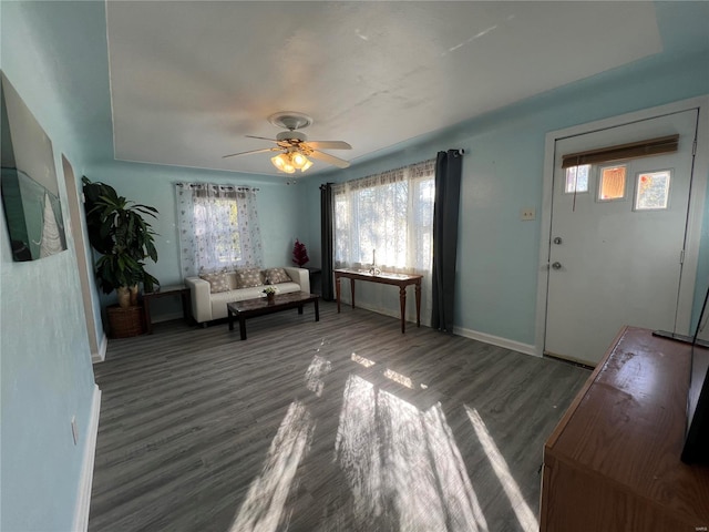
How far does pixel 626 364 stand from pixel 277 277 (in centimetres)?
448

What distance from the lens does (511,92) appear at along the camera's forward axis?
87.5 inches

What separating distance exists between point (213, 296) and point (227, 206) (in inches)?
65.2

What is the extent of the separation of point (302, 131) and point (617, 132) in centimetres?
268

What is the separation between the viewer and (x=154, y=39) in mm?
1509

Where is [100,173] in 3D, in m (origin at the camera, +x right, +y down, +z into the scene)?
(-3.43, -1.25, 3.87)

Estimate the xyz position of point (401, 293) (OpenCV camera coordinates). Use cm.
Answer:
(58, 33, 353)

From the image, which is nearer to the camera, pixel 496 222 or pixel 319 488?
pixel 319 488

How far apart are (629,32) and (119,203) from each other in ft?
15.4

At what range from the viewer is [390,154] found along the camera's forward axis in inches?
154

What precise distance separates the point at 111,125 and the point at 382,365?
10.9 ft

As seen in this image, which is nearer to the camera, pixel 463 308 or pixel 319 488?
pixel 319 488

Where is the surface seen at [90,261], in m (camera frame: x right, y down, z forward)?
(-2.99, -0.06, 3.25)

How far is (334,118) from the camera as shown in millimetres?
2586

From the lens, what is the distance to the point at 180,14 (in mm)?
1354

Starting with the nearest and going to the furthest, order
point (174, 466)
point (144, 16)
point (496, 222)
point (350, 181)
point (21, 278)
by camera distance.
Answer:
1. point (21, 278)
2. point (144, 16)
3. point (174, 466)
4. point (496, 222)
5. point (350, 181)

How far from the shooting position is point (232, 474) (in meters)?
1.54

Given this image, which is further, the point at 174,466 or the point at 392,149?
the point at 392,149

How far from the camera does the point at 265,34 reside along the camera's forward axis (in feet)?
4.97

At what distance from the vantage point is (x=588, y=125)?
7.77ft

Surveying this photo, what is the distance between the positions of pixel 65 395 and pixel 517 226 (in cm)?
350

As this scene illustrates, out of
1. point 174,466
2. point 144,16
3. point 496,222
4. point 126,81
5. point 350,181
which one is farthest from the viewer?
point 350,181

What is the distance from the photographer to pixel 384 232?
4238mm
